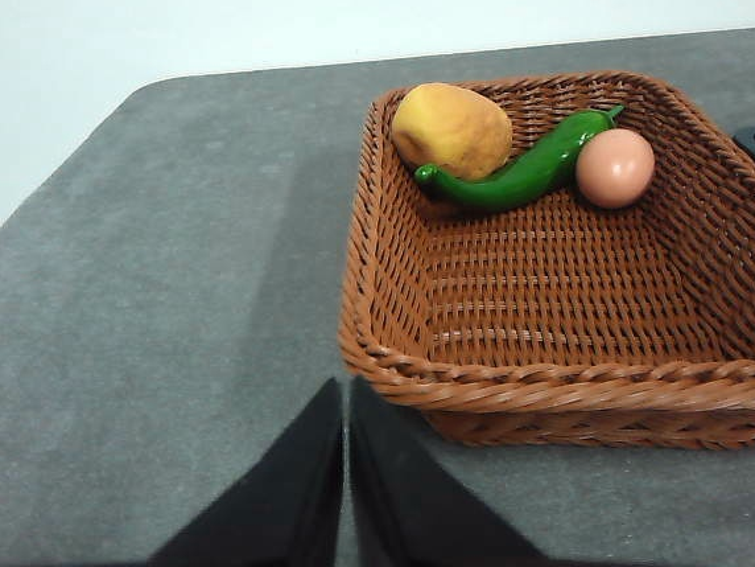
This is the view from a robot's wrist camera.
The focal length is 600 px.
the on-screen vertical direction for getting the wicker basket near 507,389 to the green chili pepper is up
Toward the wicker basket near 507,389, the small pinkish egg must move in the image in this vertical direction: down.
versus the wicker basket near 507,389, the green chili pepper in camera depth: farther
